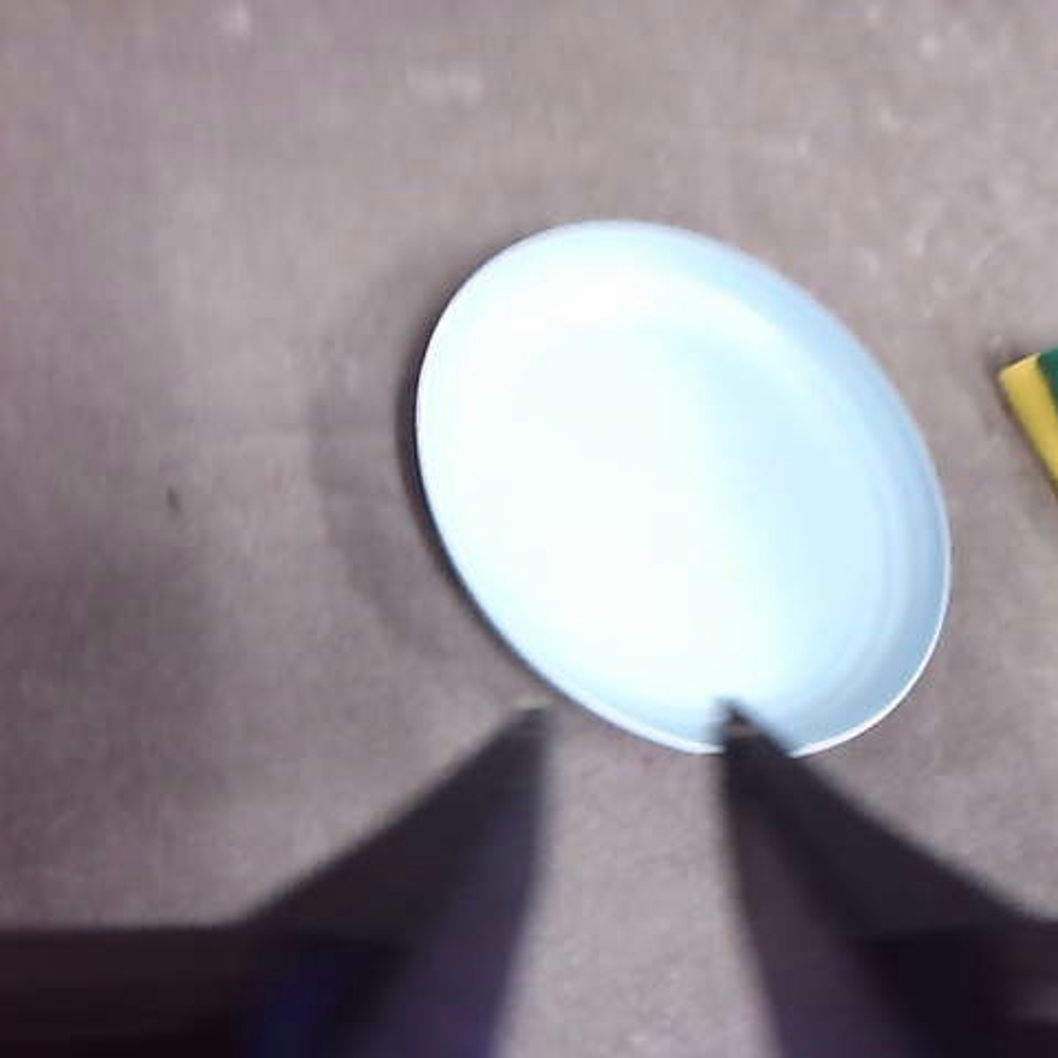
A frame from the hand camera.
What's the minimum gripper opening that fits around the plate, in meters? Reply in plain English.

0.199m

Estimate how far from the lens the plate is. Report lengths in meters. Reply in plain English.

Estimated at 0.359m.

